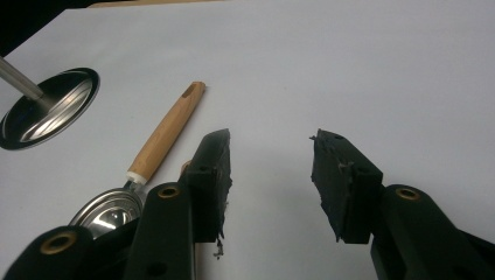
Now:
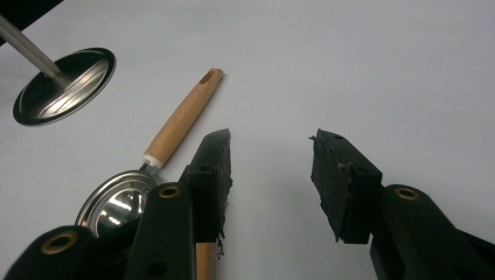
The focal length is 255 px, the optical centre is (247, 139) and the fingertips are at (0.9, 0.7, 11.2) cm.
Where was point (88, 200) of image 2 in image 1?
[73, 220]
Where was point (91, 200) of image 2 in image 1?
[76, 220]
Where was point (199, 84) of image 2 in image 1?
[181, 98]
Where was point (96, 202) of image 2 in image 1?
[81, 222]
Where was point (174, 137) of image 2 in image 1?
[157, 152]
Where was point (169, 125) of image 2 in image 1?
[152, 140]
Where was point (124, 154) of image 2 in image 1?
[108, 173]
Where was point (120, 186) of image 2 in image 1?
[105, 205]
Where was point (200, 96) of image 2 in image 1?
[182, 110]
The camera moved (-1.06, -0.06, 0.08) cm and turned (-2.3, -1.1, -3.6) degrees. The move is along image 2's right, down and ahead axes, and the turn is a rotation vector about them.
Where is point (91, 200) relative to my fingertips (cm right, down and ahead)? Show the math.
In image 1: (76, 220)
Lens distortion: small, but the parallax is too slight for a reliable depth
Depth ≈ 21.0 cm
Right of the camera = (x - centre x) * depth / focal length = (91 - 247) * 21.0 / 255 = -12.8 cm
Down from the camera = (y - centre y) * depth / focal length = (200 - 139) * 21.0 / 255 = 5.0 cm
Offset = (right, down, depth) - fingertips = (-12.8, 5.0, 21.0) - (0.9, 0.7, 11.2) = (-13.7, 4.3, 9.8) cm
Is that point where the fingertips would close? no
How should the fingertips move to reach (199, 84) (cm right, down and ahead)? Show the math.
In image 1: (181, 98)
Lens distortion: small
With the camera's turn undone = (181, 98) rotated by (2.3, 1.1, 3.6) degrees = (189, 84)
Disparity in x = 189 - 199 = -10 px
Pixels from centre = 189 - 247 = -58 px
Depth = (focal length * move right - pixels from centre * move ahead) / disparity = (255 * (-1.06) - (-58) * 0.08) / (-10) = (-270.3 - (-4.64)) / (-10) = -265.66 / (-10) = 26.6 cm
Right of the camera = (x - centre x) * depth / focal length = (199 - 247) * 26.6 / 255 = -5.0 cm
Down from the camera = (y - centre y) * depth / focal length = (84 - 139) * 26.6 / 255 = -5.7 cm
Offset = (right, down, depth) - fingertips = (-5.0, -5.7, 26.6) - (0.9, 0.7, 11.2) = (-5.9, -6.4, 15.4) cm
Is that point where the fingertips would close? no
